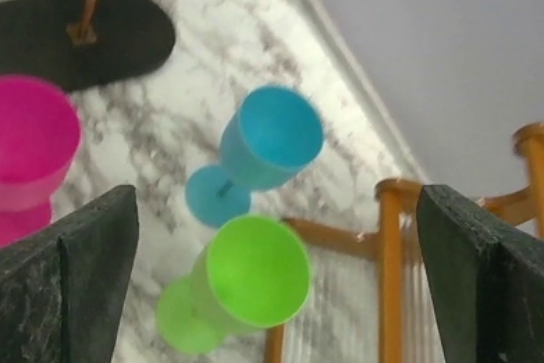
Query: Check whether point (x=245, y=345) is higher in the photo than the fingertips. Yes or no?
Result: No
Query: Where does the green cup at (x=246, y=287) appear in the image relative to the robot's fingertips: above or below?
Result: Below
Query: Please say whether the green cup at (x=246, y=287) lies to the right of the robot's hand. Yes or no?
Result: No
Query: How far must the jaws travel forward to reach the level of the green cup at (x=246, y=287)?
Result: 4.5 in
